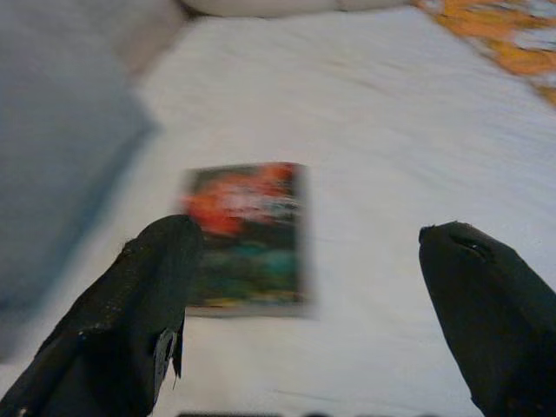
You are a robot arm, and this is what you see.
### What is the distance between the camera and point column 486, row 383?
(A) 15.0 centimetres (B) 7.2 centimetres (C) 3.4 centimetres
(B) 7.2 centimetres

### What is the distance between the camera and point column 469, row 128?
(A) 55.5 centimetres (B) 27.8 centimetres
(A) 55.5 centimetres

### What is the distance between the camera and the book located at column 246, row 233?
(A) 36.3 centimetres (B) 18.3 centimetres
(A) 36.3 centimetres

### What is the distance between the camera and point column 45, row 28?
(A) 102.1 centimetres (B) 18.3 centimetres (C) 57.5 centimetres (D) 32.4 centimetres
(D) 32.4 centimetres

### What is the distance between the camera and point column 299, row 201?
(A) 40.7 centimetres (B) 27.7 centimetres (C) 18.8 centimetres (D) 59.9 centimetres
(A) 40.7 centimetres

